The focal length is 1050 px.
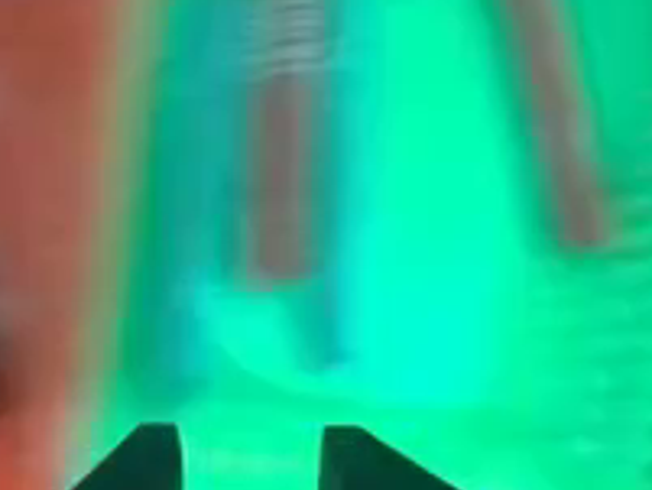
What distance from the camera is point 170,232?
0.648 feet

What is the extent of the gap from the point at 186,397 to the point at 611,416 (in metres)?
0.082

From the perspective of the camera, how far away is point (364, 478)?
9.3 centimetres

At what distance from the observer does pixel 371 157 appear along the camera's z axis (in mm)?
207

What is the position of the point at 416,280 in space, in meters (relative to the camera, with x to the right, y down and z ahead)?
(0.017, 0.007, 0.213)

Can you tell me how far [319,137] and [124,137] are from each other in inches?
1.47

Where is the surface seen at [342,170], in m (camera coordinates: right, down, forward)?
(0.002, -0.014, 0.206)

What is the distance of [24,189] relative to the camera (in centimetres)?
18.9

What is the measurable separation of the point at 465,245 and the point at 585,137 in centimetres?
3.0

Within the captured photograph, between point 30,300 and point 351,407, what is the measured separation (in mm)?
68

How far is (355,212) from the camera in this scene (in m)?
0.208

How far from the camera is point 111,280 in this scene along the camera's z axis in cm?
19.5

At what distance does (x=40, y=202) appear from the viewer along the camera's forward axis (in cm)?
19.0

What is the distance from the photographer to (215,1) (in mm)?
192

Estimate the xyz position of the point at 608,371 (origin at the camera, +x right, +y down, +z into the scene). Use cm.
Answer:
(5.4, 2.5, 21.4)

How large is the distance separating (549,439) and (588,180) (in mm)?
53

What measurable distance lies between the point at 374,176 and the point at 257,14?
3.9 centimetres

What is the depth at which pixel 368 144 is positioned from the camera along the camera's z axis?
0.207 meters
